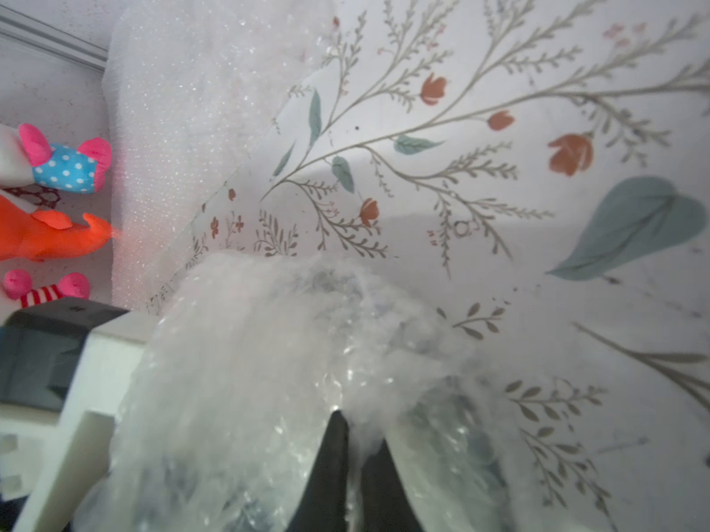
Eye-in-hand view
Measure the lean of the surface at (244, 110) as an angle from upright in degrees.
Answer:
88
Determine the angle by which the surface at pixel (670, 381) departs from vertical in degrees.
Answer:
90
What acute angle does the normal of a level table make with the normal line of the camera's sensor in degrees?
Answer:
42
